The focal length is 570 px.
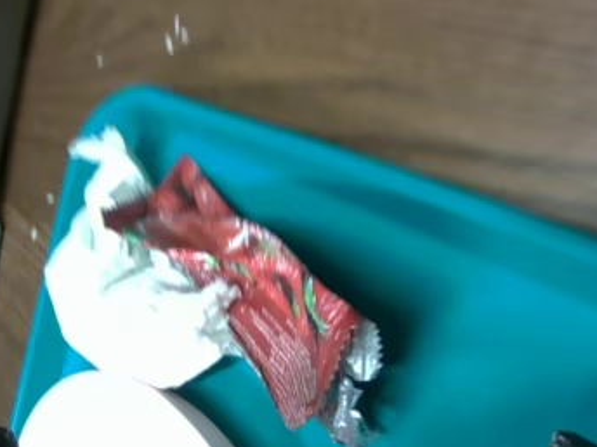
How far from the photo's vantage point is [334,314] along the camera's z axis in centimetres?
13.7

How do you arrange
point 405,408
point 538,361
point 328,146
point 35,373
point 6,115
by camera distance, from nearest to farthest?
point 538,361 < point 405,408 < point 328,146 < point 35,373 < point 6,115

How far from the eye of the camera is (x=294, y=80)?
213 mm

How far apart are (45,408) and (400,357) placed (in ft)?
0.57

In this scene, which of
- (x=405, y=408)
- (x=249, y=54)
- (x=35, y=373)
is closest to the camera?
(x=405, y=408)

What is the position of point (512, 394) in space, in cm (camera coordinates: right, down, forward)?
(6.0, 4.8, 15.6)

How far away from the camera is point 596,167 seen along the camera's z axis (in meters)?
0.15

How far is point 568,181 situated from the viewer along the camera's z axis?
15.5 centimetres

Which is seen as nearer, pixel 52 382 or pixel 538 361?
pixel 538 361

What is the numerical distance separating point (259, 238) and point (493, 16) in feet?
0.32

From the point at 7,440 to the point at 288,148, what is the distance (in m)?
0.13

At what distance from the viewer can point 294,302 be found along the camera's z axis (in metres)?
0.16

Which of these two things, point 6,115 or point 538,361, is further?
point 6,115

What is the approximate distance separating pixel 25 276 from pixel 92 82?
12.1 centimetres

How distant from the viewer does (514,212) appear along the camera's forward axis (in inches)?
5.92

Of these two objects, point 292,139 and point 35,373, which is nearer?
point 292,139

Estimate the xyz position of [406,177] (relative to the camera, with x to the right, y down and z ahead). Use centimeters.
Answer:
(3.2, -1.3, 16.8)

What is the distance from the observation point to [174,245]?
0.21 m

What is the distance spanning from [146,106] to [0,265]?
17.3 centimetres

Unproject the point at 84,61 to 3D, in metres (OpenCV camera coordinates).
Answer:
(-0.114, -0.086, 0.298)

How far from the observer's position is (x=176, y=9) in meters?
0.26

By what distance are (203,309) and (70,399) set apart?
10.2 cm

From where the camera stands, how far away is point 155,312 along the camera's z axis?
0.21m
